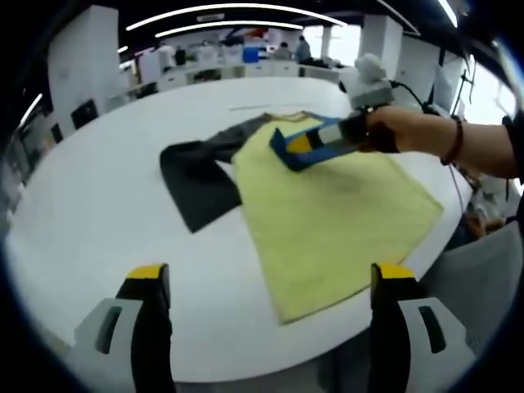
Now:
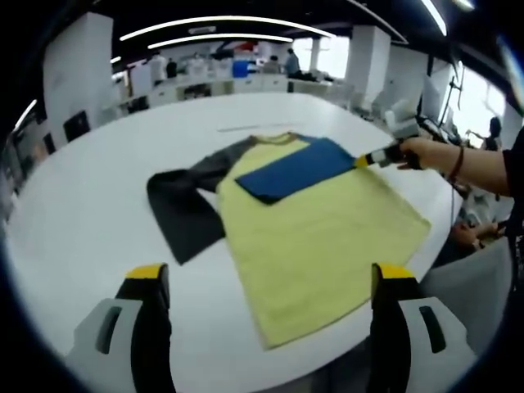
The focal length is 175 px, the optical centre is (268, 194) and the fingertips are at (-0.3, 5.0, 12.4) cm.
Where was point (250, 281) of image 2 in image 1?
[264, 250]
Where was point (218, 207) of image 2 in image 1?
[234, 177]
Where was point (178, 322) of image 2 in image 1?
[189, 295]
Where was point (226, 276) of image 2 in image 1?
[240, 244]
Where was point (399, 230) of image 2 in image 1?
[410, 209]
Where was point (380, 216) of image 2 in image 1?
[392, 193]
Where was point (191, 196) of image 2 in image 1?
[207, 165]
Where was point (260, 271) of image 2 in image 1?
[276, 240]
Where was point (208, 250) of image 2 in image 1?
[222, 218]
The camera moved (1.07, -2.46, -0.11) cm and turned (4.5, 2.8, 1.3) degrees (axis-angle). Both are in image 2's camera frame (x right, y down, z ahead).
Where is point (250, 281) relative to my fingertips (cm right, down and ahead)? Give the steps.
Same point in image 1: (264, 250)
Lens distortion: too large to triangulate
Depth by eye: about 18.6 cm
Right of the camera: about -2.2 cm
Down from the camera: about 10.2 cm
Offset = (right, down, depth) - fingertips = (-2.2, 10.2, 18.6) - (-0.3, 5.0, 12.4) = (-1.9, 5.2, 6.2) cm
Between the fingers? no
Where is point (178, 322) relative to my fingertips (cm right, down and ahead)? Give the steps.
Same point in image 1: (189, 295)
Lens distortion: too large to triangulate
Depth by eye: about 13.6 cm
Right of the camera: about -10.1 cm
Down from the camera: about 14.3 cm
Offset = (right, down, depth) - fingertips = (-10.1, 14.3, 13.6) - (-0.3, 5.0, 12.4) = (-9.8, 9.3, 1.2) cm
Between the fingers? no
